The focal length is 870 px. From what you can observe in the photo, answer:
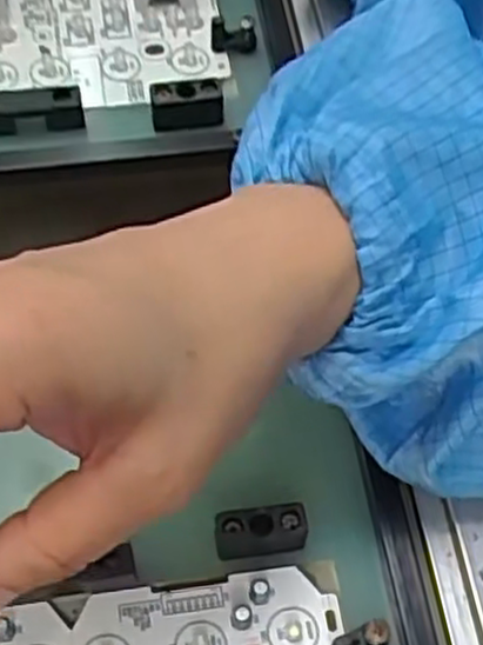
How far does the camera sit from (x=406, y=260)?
9.18 inches

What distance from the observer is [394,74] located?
0.841 ft

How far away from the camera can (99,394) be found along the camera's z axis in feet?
0.621

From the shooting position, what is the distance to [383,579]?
282 mm

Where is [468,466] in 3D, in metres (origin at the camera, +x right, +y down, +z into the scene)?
(0.072, 0.046, 0.273)

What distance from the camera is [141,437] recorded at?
19.8 cm

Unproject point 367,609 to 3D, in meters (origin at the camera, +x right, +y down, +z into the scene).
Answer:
(0.042, 0.095, 0.278)

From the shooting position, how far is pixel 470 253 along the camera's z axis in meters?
0.243

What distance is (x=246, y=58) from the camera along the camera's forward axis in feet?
1.400

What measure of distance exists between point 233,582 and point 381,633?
5.3 centimetres

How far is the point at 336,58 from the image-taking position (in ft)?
0.923

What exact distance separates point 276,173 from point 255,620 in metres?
0.139

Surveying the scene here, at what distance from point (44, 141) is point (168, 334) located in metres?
0.209

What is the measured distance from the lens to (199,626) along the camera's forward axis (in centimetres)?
27.3

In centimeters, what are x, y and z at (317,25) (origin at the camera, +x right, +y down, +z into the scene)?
(3.6, -13.3, 44.1)
